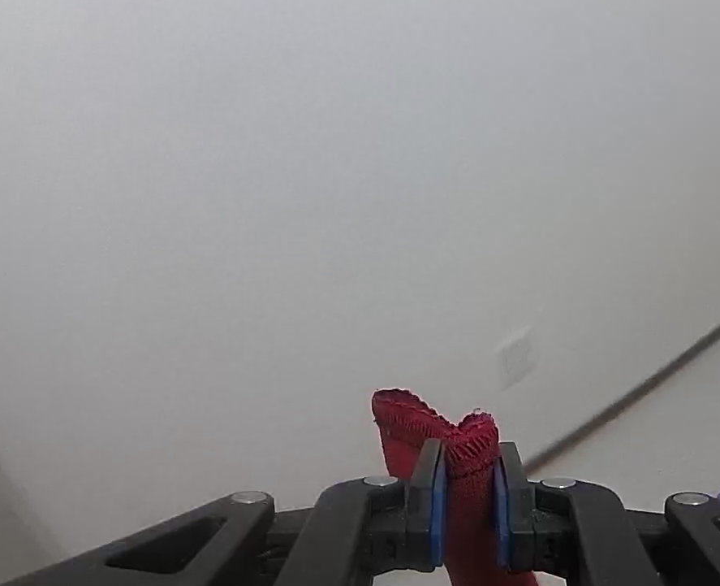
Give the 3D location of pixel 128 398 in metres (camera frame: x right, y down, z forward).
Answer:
(-0.383, 0.166, 0.935)

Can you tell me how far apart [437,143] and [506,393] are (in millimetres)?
544

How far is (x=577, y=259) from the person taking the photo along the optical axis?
122.2 cm

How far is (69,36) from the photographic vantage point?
0.747 metres

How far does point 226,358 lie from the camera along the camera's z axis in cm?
98.5

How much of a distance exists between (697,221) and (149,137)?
4.170ft

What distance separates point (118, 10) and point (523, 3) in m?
0.706

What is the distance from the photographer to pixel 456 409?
1192 mm

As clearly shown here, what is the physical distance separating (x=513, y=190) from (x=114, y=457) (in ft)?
2.840

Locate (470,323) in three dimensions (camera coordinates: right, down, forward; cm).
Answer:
(21.1, 5.9, 115.5)

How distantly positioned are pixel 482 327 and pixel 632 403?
0.579 meters

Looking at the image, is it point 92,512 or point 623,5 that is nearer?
point 92,512

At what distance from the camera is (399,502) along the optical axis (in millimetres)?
104

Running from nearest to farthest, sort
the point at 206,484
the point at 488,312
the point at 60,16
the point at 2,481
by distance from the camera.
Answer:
the point at 60,16 → the point at 2,481 → the point at 206,484 → the point at 488,312

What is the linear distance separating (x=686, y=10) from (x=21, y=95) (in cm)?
136.2

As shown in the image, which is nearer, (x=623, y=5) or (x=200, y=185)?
(x=200, y=185)

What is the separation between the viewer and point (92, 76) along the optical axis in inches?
30.72

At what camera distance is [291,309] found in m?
1.006

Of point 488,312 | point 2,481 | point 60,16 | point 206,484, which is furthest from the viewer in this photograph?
point 488,312

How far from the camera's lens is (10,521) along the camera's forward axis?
881 millimetres

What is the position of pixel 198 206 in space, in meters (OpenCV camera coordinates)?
(-0.249, -0.131, 0.900)

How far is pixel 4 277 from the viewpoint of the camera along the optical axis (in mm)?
806

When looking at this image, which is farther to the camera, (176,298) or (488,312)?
(488,312)
